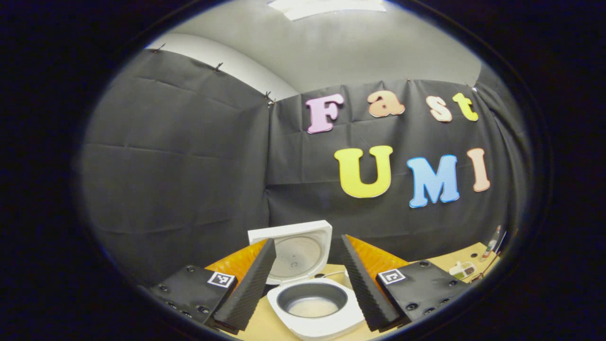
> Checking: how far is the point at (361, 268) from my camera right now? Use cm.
8.5cm
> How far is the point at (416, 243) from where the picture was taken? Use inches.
24.0in
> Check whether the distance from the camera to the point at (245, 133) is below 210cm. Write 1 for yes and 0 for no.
1
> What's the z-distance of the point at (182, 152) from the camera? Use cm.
58.2cm
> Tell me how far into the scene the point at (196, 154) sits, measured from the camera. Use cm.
66.4cm
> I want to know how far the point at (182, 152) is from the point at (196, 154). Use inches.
3.5in
